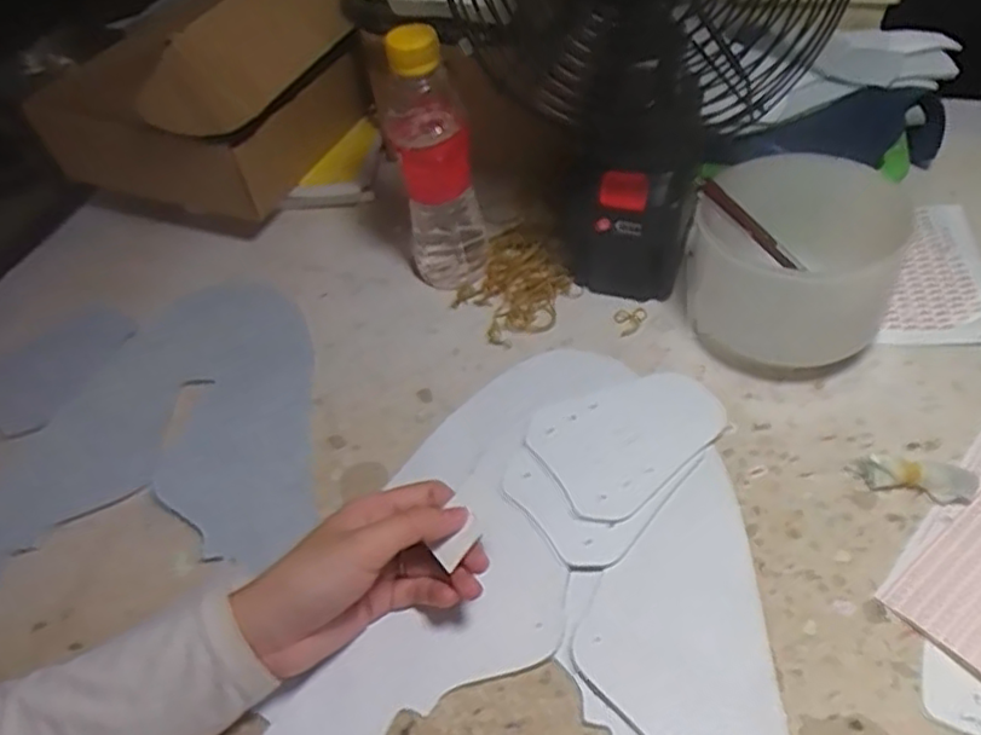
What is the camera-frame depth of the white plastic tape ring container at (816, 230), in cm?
47.4
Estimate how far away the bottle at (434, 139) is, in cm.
51.4
